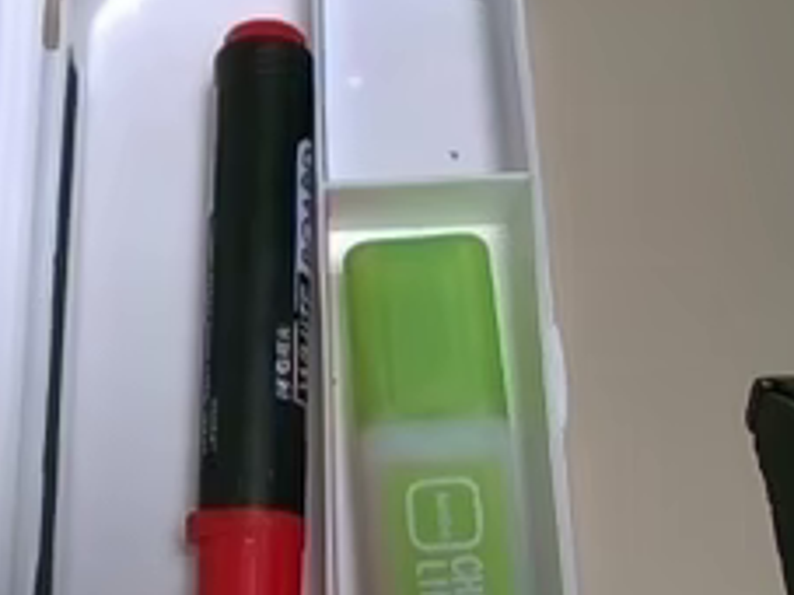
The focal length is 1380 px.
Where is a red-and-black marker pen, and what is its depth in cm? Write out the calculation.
Pixel: (243, 526)
Edges: (203, 372), (304, 376)
Span in the image = √((304 − 203)² + (376 − 372)²) = 101 px
Actual span ≈ 1.7 cm
Depth = focal length × actual span / span in the image = 1380 × 1.7 / 101 = 23.2 cm
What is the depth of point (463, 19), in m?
0.269
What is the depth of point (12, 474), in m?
0.236
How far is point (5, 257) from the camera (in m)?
0.244
